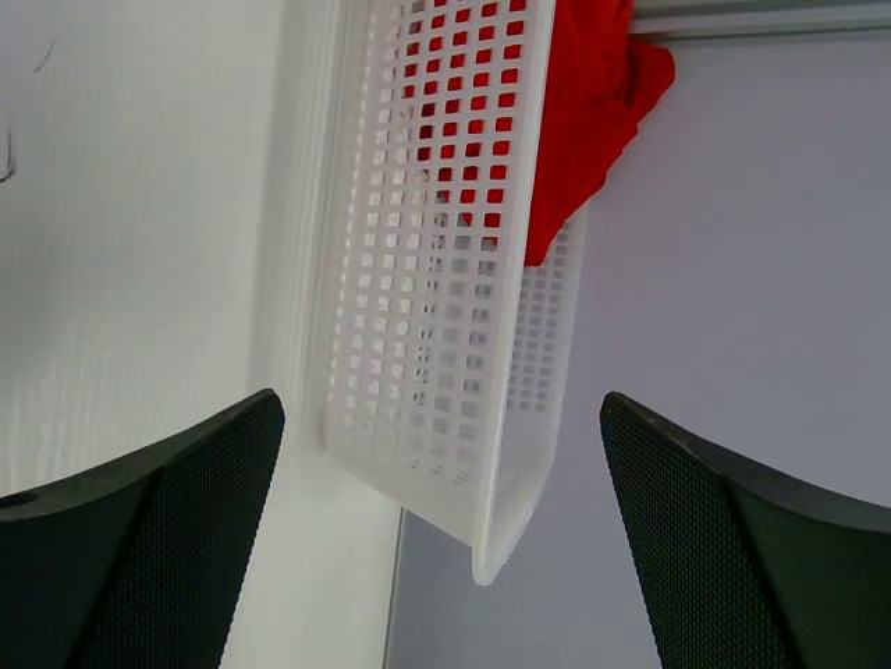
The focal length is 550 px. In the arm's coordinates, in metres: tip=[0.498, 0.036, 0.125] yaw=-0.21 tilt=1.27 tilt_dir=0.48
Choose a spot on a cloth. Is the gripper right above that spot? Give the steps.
Cloth: at (607, 77)
Spot straight below the gripper: (150, 358)
Offset right in the picture: about 0.315 m
Offset up in the picture: about 0.150 m
Picture right, in the arm's axes = (cos(yaw), sin(yaw)) = (cos(-0.21), sin(-0.21)) = (0.978, -0.208)
Picture up, in the arm's axes = (-sin(yaw), cos(yaw)) = (0.208, 0.978)
Move = offset right * picture right + offset up * picture up = 0.315 * (0.978, -0.208) + 0.150 * (0.208, 0.978) = (0.339, 0.081) m
Goal = tip + move = (0.498, 0.036) + (0.339, 0.081) = (0.837, 0.117) m
Length of the move = sqrt(0.339^2 + 0.081^2) = 0.349 m
Lined up (within 0.02 m)? 0.349 >= 0.02, so no
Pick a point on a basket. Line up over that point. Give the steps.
Basket: at (453, 335)
Spot straight below the gripper: (150, 358)
Offset right in the picture: about 0.095 m
Offset up in the picture: about -0.004 m
Picture right, in the arm's axes = (cos(yaw), sin(yaw)) = (cos(-0.21), sin(-0.21)) = (0.978, -0.208)
Picture up, in the arm's axes = (-sin(yaw), cos(yaw)) = (0.208, 0.978)
Move = offset right * picture right + offset up * picture up = 0.095 * (0.978, -0.208) + (-0.004) * (0.208, 0.978) = (0.092, -0.024) m
Goal = tip + move = (0.498, 0.036) + (0.092, -0.024) = (0.590, 0.012) m
Length of the move = sqrt(0.092^2 + (-0.024)^2) = 0.095 m
Lined up already (within 0.02 m)? 0.095 >= 0.02, so no
